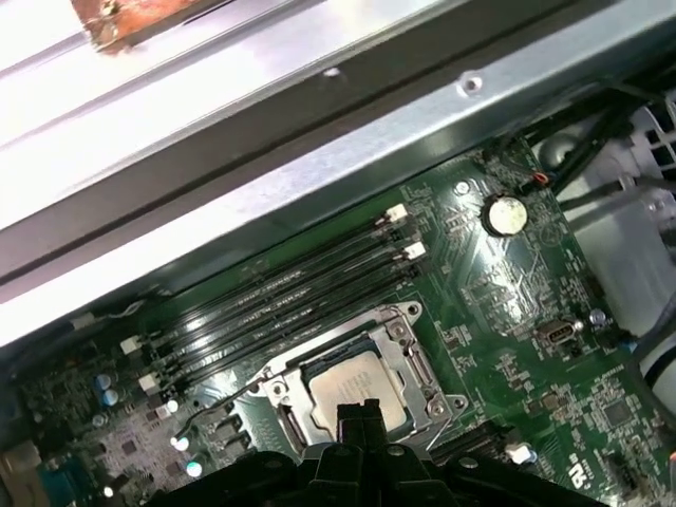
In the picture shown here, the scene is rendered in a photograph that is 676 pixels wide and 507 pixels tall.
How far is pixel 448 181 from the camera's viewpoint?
22.4cm

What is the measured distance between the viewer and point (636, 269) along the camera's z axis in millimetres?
238

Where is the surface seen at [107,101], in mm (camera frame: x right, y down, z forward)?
(-135, -92, 245)

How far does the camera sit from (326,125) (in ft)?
0.24

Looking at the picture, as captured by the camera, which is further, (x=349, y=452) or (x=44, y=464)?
(x=44, y=464)

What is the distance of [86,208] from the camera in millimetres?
73

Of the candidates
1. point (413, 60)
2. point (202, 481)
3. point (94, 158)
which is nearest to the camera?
point (413, 60)

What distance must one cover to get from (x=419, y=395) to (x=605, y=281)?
0.13m

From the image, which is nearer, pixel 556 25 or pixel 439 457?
pixel 556 25

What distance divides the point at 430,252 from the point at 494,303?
0.04 meters

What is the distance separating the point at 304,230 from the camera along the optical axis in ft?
0.73

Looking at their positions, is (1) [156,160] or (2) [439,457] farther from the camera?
(2) [439,457]

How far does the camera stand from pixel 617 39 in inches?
2.96

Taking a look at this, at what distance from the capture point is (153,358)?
0.21 m

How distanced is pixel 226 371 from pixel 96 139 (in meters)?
0.16

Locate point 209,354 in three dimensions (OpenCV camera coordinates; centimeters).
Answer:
(-6.7, 5.1, 22.1)

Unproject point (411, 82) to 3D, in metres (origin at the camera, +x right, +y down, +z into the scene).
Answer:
(0.013, -0.031, 0.074)

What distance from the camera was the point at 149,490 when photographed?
0.22 meters

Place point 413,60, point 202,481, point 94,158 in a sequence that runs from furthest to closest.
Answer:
1. point 94,158
2. point 202,481
3. point 413,60

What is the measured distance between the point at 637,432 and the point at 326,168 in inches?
9.78

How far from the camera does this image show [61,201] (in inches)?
2.86

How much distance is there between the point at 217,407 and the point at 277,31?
217 millimetres

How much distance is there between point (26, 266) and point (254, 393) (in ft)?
0.54
